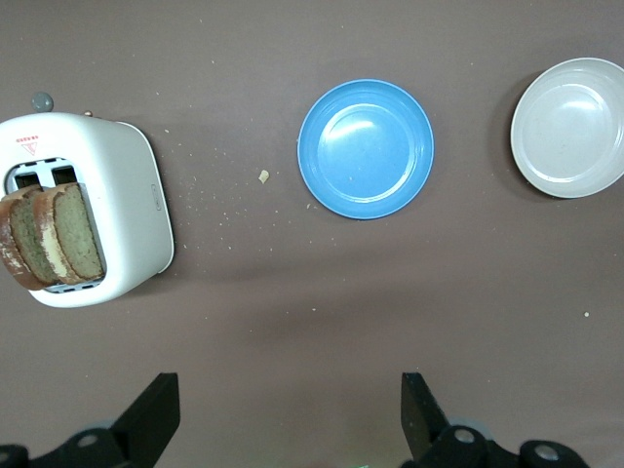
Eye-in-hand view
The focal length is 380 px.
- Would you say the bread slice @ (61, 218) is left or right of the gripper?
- In this image, the bread slice @ (61, 218) sits on the gripper's left.
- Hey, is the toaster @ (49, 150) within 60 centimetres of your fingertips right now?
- Yep.
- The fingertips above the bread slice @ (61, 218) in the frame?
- Nope.
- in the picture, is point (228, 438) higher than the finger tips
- Nope.
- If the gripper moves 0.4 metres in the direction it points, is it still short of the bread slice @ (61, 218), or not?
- Nope.
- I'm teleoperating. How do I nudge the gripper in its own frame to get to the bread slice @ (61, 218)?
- The fingertips will meet the bread slice @ (61, 218) after a gripper-frame move of 24.8 centimetres to the left, 6.2 centimetres up and 22.2 centimetres forward.
